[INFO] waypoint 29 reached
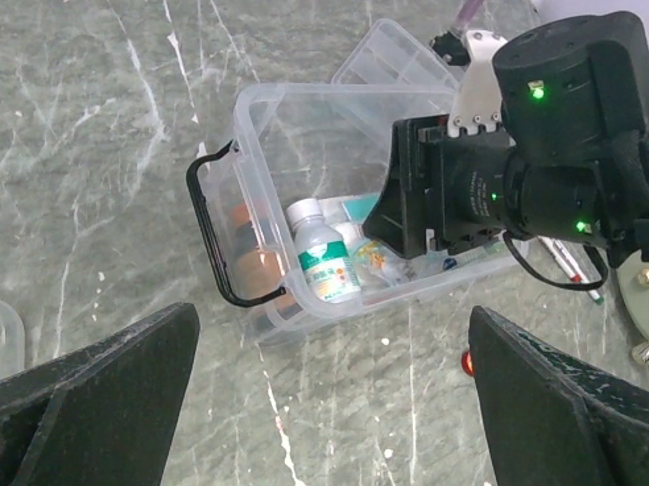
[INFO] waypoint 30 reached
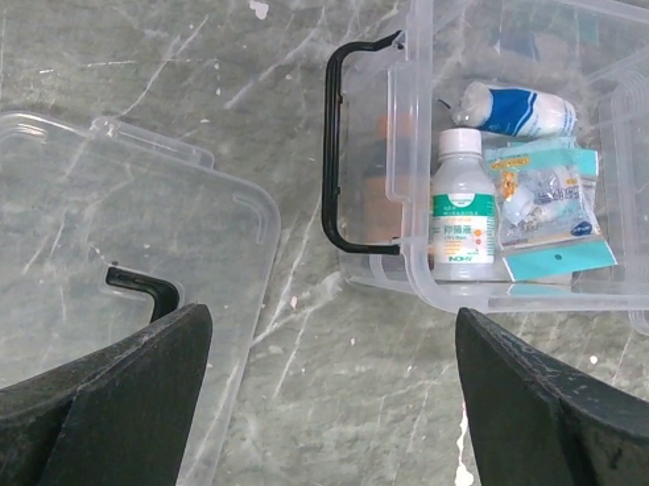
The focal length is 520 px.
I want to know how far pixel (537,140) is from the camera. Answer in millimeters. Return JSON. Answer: {"result_mm": 358}
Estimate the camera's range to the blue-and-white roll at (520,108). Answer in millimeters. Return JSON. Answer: {"result_mm": 349}
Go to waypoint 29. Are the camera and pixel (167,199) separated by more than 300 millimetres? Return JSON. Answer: {"result": true}
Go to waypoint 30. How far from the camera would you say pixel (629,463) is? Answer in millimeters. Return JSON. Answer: {"result_mm": 60}
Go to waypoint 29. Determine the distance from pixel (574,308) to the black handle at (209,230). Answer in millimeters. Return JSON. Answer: {"result_mm": 450}
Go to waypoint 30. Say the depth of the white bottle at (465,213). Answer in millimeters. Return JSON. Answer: {"result_mm": 322}
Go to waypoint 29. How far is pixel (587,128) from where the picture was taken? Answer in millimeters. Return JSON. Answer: {"result_mm": 253}
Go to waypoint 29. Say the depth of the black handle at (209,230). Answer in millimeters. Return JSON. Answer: {"result_mm": 345}
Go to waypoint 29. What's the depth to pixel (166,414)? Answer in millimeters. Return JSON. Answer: {"result_mm": 130}
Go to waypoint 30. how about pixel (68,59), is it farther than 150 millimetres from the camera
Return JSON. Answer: {"result": true}
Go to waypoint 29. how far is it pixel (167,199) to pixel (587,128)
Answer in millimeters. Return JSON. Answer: {"result_mm": 309}
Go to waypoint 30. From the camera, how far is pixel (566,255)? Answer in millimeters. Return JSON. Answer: {"result_mm": 343}
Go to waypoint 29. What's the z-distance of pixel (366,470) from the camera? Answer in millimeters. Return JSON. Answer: {"result_mm": 406}
